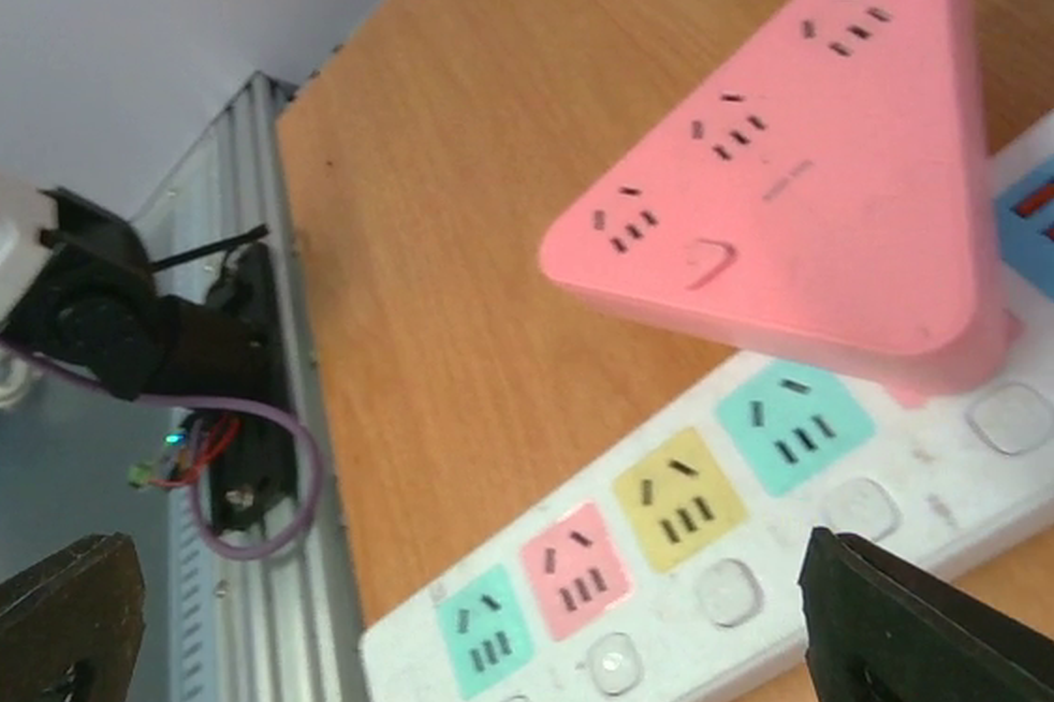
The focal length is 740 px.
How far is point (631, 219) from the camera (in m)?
0.237
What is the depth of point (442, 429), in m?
0.345
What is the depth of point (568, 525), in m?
0.247
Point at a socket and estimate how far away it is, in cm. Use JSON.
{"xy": [809, 195], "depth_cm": 19.7}
